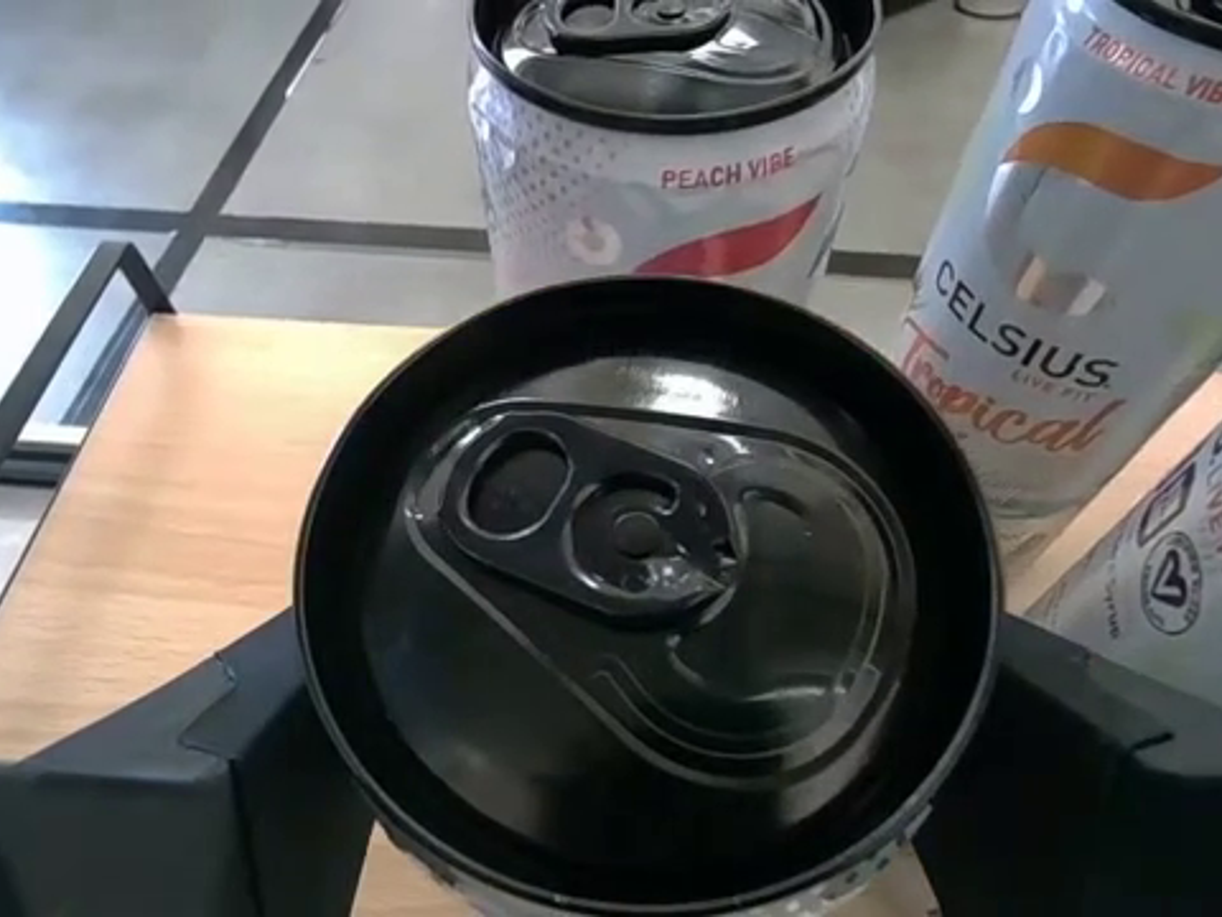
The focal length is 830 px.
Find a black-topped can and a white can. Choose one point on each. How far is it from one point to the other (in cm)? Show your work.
Black-topped can: pixel (647, 584), depth ≈ 6.8 cm
White can: pixel (1172, 169), depth ≈ 11.1 cm
Difference in the image plane ≈ 9.0 cm
Depth difference = 11.1 − 6.8 = 4.3 cm
Distance = √(difference in the image plane² + depth difference²) = √(9.0² + 4.3²) = 10.0 cm
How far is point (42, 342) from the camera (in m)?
0.253
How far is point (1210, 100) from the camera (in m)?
0.104
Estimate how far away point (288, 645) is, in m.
0.077
